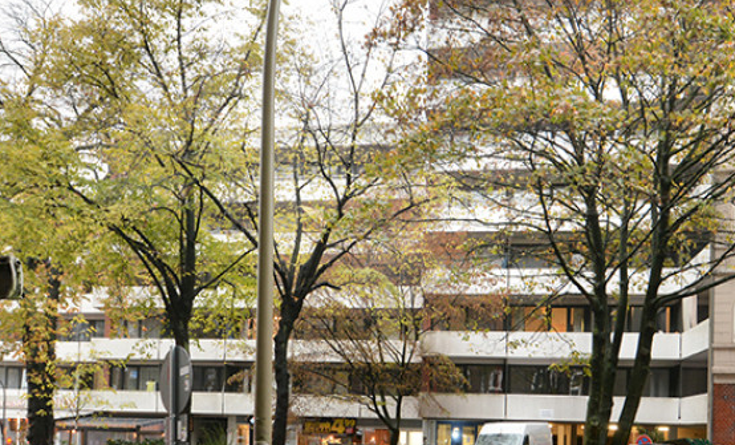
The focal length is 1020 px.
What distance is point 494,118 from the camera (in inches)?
765

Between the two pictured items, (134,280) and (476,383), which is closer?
(134,280)

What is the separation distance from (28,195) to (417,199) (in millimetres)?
9771

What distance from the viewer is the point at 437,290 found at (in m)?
45.3

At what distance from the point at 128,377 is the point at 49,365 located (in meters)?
32.0

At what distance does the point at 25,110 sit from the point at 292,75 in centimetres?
690

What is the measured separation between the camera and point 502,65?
21901 mm

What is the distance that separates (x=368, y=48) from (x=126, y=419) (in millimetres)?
41164

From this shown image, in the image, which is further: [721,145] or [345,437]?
[345,437]

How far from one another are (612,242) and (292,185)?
11973 millimetres

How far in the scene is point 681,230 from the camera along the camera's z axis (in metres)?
26.0

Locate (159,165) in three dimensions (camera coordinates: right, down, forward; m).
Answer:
(-5.12, -1.41, 25.27)

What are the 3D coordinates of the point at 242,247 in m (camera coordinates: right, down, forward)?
(-3.55, 0.71, 29.04)

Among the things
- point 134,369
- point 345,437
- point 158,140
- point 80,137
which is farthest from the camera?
point 134,369

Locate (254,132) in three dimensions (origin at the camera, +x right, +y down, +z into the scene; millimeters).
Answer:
(-2843, -2265, 25596)

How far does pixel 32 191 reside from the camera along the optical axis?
2548cm

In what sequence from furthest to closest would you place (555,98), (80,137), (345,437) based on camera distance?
(345,437) → (80,137) → (555,98)

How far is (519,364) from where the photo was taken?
5387 cm

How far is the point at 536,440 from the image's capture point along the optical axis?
136ft

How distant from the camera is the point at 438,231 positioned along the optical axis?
42.0m

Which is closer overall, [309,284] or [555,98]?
[555,98]

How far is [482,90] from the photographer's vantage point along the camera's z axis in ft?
68.4

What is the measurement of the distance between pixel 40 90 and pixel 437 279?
61.3ft
